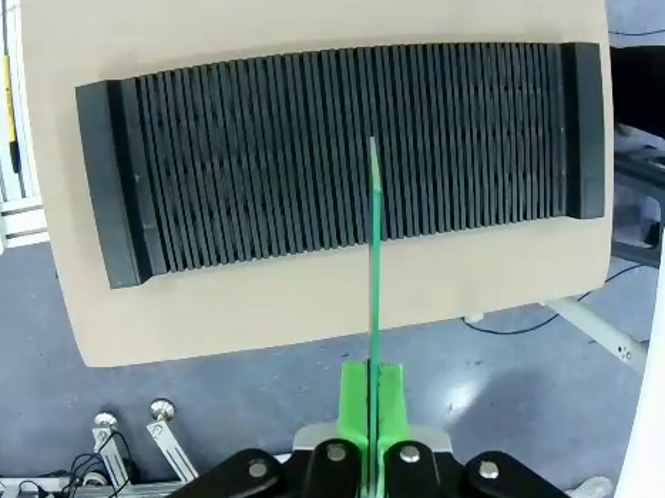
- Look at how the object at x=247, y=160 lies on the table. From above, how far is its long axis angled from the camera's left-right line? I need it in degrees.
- 6 degrees
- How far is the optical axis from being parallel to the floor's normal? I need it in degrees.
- 18 degrees
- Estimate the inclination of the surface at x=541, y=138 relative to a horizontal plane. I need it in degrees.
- 2 degrees
